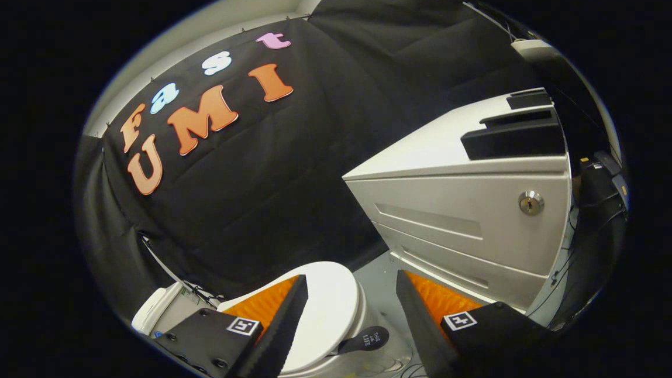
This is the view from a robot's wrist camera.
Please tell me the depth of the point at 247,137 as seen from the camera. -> 88.6 cm
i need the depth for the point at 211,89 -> 78.6 cm
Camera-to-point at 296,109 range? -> 93.8 cm
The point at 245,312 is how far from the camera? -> 8.3 cm
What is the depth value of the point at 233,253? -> 93.8 cm
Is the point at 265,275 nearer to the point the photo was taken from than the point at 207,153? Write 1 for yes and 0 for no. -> 0
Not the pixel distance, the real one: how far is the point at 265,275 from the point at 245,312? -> 113.0 cm
